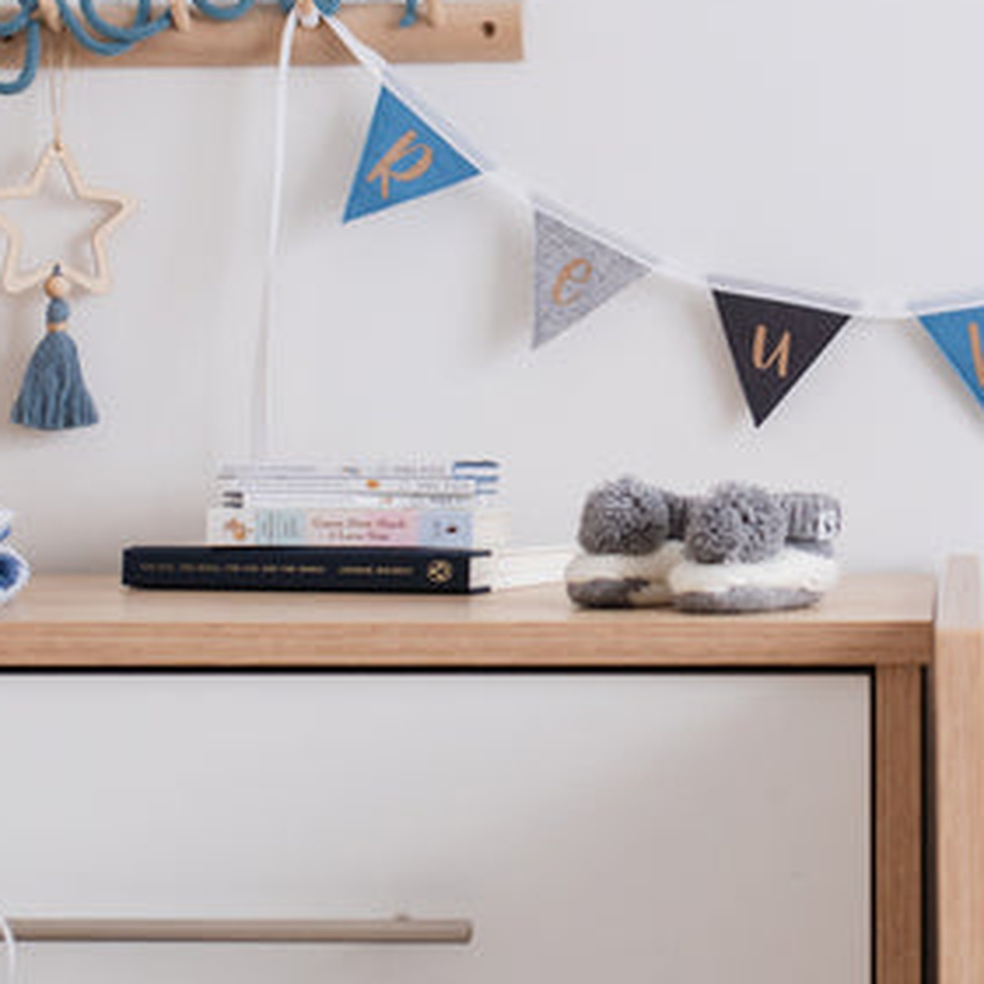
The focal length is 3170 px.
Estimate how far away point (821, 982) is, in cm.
211.1
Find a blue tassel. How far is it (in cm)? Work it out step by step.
Position in the image: (54, 372)
Endpoints: (54, 428), (57, 274)
Size in the image = √((57 - 54)² + (428 - 274)²) = 154 px
Physical size ≈ 12.7 cm
Depth = focal length × physical size / size in the image = 3170 × 12.7 / 154 = 261.4 cm
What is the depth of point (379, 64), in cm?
265.2
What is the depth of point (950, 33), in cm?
264.9
